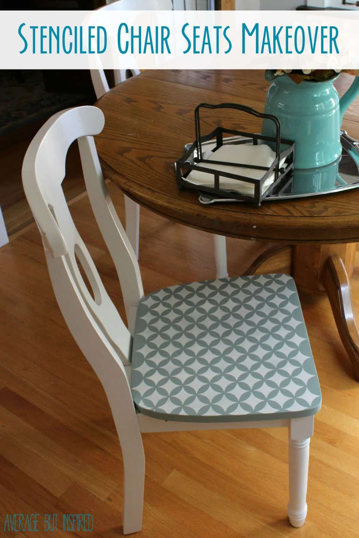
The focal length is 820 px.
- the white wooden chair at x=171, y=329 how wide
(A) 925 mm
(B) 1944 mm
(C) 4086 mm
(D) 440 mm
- D
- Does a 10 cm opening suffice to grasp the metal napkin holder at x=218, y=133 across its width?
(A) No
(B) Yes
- A
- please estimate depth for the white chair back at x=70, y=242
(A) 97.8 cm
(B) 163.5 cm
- B
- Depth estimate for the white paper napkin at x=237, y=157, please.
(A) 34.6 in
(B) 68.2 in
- B
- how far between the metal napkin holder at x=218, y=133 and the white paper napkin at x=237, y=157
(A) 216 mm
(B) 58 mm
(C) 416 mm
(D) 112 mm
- D
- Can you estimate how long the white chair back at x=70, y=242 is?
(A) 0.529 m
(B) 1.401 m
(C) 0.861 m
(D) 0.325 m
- A
